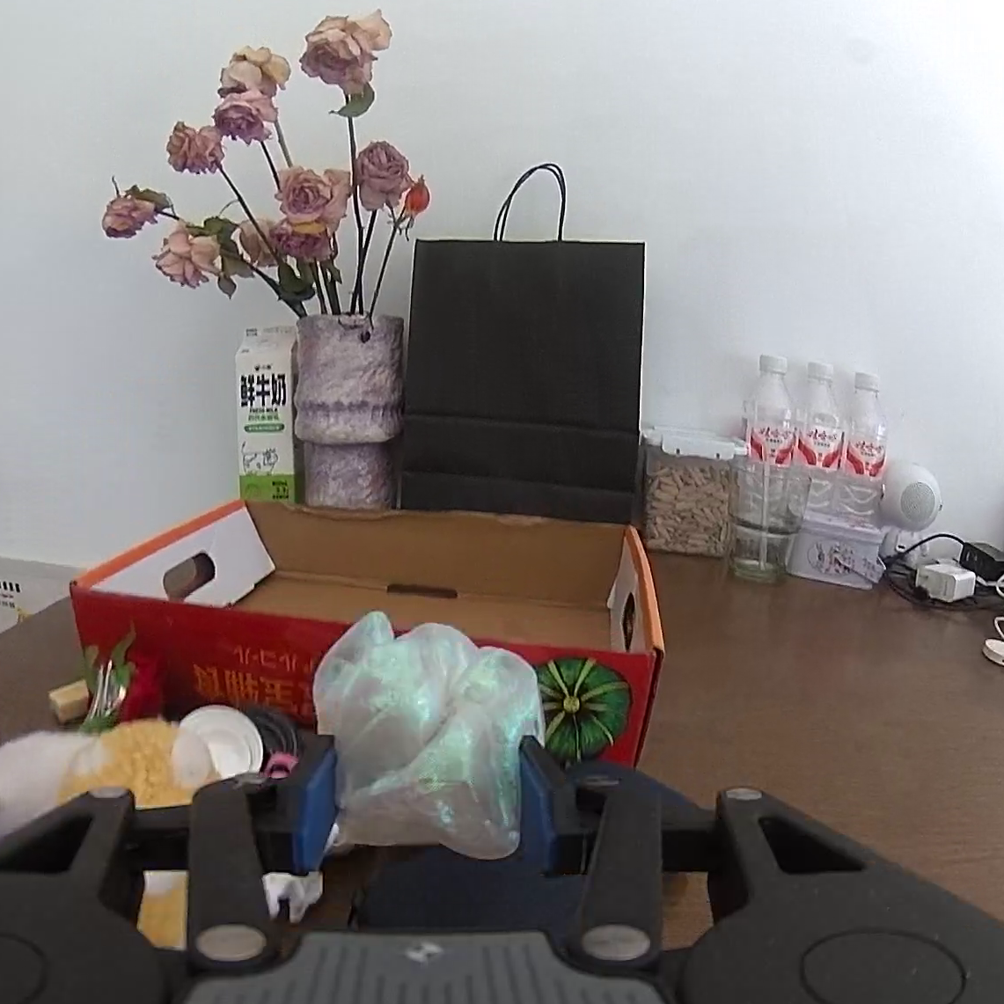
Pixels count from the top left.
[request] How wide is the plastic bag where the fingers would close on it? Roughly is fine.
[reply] 4 centimeters
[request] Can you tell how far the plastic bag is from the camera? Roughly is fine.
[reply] 13 centimeters
